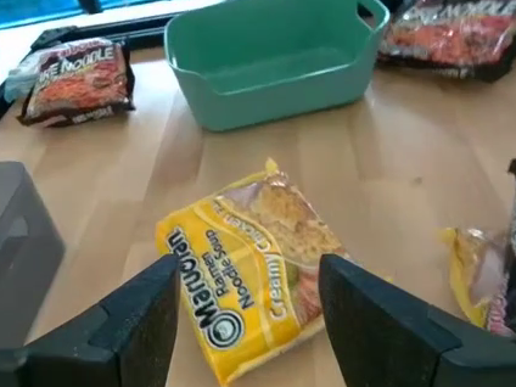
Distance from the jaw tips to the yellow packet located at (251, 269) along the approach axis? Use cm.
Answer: ~12.4cm
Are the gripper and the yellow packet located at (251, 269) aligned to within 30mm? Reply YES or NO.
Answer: NO
